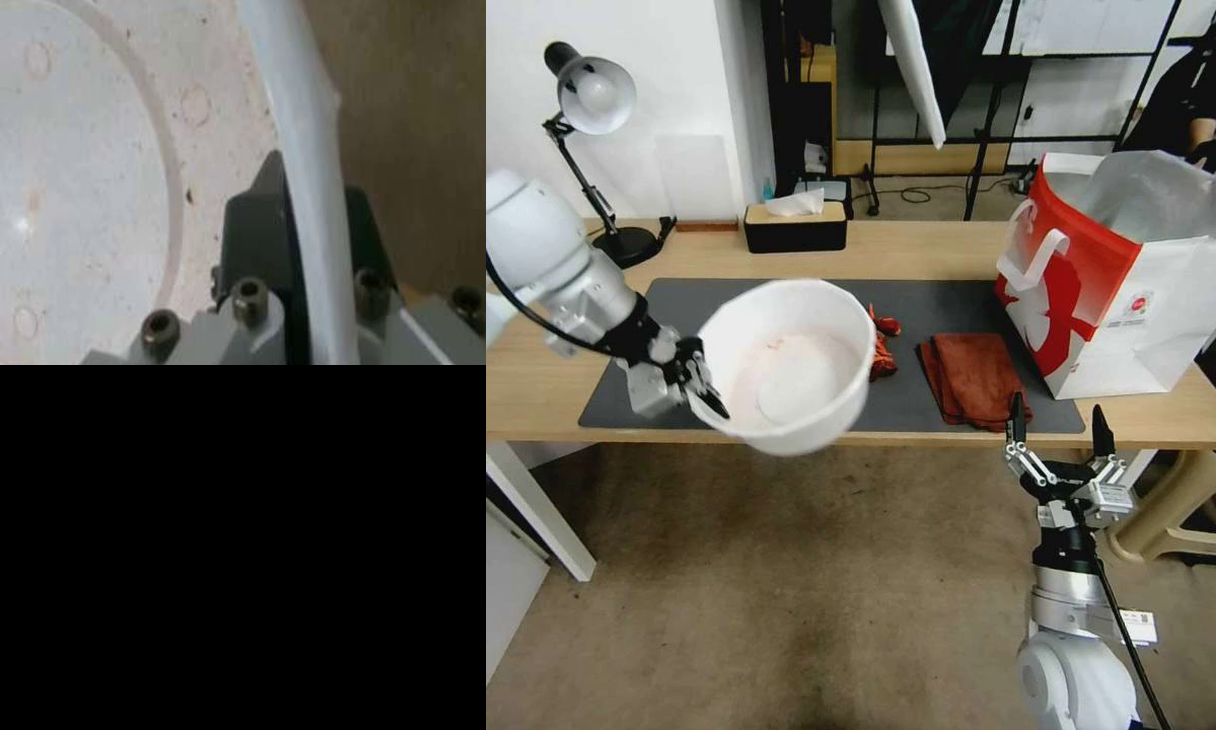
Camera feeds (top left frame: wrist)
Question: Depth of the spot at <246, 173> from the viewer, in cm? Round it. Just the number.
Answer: 16

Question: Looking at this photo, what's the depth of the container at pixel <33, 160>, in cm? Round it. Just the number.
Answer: 18

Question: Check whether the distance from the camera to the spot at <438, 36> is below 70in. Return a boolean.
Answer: true

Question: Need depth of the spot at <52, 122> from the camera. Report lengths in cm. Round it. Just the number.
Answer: 18

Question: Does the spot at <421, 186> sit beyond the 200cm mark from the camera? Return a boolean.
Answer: false

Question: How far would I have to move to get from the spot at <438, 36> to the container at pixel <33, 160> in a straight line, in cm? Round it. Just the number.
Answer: 86

